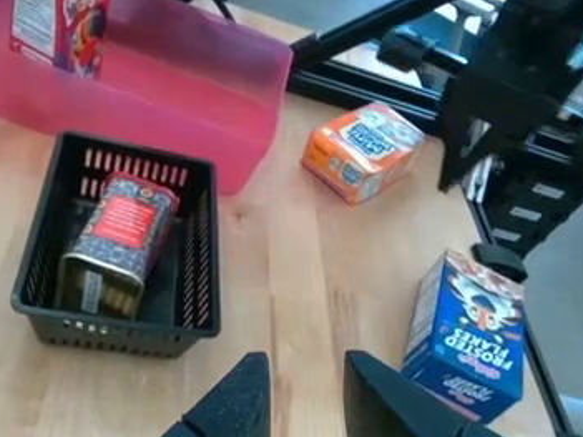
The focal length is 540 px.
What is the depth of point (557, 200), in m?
0.711
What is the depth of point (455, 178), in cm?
42.4
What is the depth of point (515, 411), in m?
0.410
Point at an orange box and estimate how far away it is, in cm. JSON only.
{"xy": [372, 147], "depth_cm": 50.2}
